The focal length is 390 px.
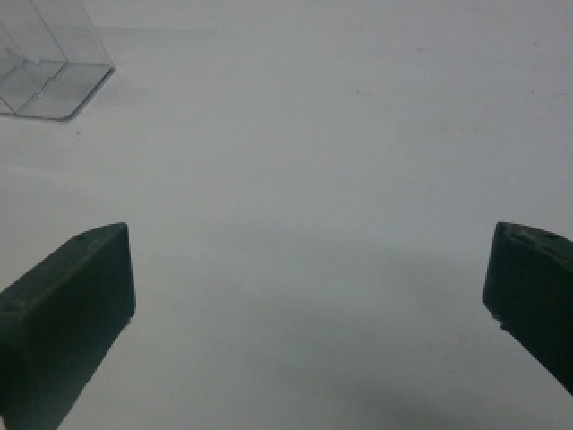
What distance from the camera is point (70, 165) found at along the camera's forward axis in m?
0.208

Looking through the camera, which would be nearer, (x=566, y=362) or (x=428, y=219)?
(x=566, y=362)

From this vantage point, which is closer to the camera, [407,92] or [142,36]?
[407,92]

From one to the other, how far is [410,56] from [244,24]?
0.122m

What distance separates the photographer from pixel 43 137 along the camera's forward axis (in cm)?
22.8

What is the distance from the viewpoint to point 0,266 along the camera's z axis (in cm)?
17.3

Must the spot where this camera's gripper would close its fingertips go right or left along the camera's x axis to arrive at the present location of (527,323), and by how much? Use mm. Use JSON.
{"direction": "right", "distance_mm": 46}

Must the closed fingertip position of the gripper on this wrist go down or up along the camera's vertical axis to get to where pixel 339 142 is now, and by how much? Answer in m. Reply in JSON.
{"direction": "up", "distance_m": 0.042}

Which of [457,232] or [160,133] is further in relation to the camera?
[160,133]

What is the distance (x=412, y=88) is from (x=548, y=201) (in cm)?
8.9

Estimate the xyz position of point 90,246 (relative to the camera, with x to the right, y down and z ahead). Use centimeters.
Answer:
(-3.9, 0.6, 7.6)

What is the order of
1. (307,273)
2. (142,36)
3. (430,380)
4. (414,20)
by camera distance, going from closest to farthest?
(430,380) → (307,273) → (414,20) → (142,36)

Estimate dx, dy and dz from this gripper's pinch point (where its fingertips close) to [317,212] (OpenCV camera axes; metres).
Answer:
(0.009, -0.008, 0.057)

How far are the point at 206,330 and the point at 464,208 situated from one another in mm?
114

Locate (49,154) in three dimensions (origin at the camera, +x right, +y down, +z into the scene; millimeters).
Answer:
(-136, -34, 216)

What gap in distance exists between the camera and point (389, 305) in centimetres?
14.1

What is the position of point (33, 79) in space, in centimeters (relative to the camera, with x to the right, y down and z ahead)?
(-16.0, -8.5, 23.7)

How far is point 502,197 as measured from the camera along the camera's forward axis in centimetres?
16.3

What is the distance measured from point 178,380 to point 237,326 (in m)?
0.027

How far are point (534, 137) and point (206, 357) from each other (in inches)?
6.73

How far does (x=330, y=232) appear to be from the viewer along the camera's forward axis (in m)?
0.163

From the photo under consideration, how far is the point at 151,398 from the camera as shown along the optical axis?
0.430 ft

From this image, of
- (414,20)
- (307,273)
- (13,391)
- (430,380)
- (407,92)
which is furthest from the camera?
(414,20)

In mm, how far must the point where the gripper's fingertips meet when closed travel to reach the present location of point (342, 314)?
44

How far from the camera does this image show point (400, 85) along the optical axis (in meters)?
0.214

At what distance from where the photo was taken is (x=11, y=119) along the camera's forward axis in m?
0.244

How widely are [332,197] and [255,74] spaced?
0.108m
